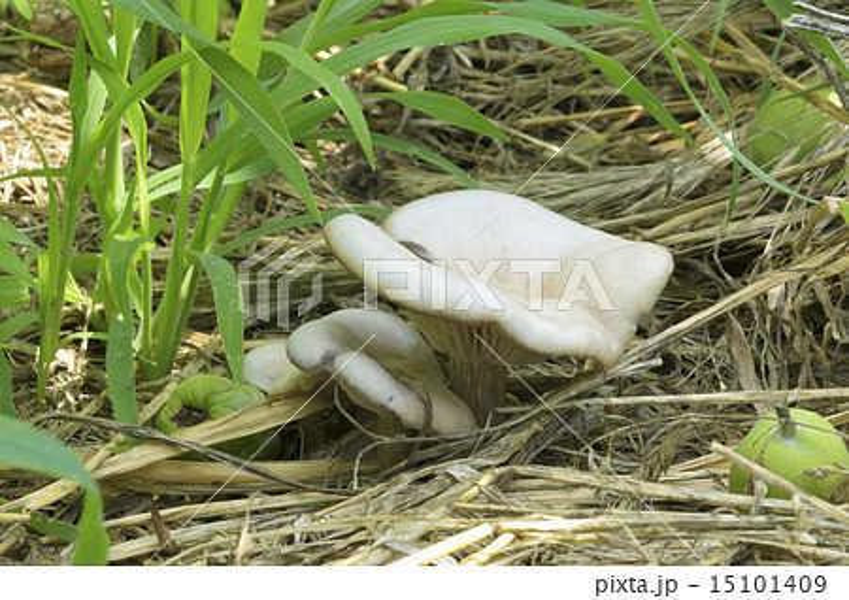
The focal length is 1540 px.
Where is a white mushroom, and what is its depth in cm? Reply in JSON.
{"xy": [502, 282], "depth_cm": 52.9}
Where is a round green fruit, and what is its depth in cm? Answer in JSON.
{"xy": [208, 408], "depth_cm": 53.5}
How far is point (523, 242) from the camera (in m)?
0.53
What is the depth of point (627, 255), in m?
0.51
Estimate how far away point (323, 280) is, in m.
0.63
